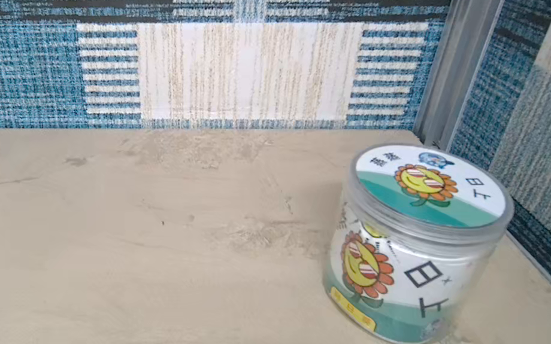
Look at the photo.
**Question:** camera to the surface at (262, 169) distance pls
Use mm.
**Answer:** I'd say 410 mm.

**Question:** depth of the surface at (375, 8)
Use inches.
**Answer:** Depth: 18.9 in.

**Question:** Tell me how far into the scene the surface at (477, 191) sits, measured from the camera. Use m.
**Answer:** Roughly 0.256 m from the viewpoint.

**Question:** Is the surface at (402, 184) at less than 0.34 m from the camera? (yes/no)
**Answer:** Yes

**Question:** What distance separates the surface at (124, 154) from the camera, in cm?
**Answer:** 40.2 cm from the camera.

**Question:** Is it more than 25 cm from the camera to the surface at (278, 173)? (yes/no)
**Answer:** Yes

